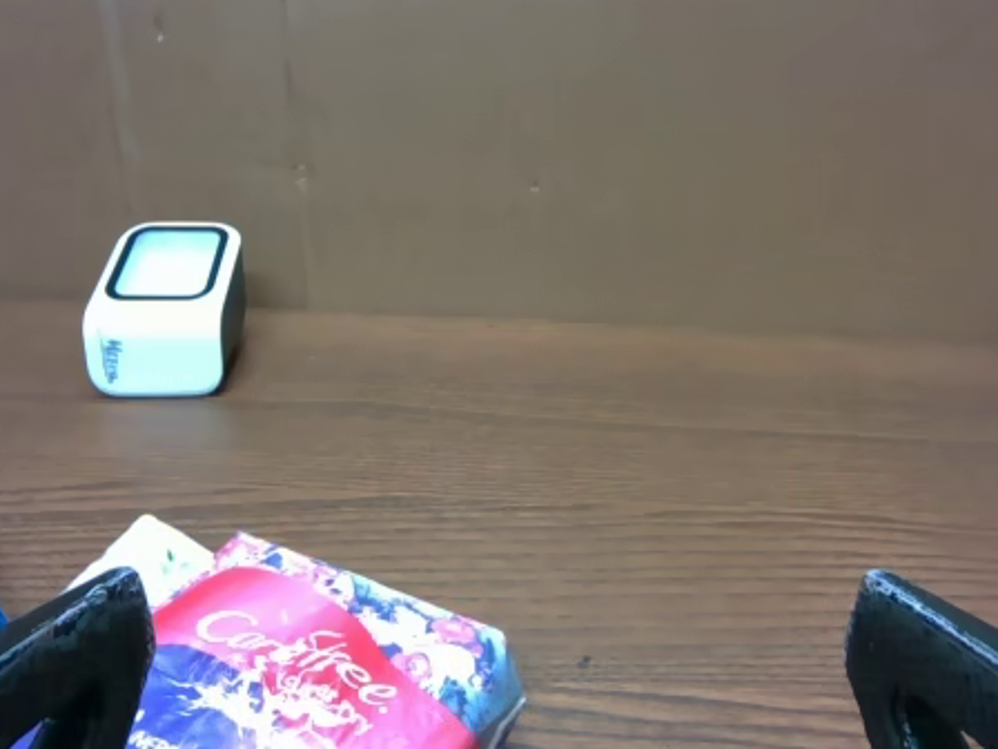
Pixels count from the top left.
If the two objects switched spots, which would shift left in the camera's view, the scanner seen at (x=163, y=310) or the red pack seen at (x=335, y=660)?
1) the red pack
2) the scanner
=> 1
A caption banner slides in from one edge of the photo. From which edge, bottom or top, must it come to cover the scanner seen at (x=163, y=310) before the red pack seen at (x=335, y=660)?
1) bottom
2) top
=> 2
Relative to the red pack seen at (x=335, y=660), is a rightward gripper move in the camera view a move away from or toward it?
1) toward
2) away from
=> 2
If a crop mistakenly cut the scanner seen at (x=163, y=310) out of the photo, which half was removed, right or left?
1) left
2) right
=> 1
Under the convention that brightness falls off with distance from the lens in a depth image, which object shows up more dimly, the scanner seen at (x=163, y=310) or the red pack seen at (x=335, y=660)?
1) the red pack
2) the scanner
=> 2
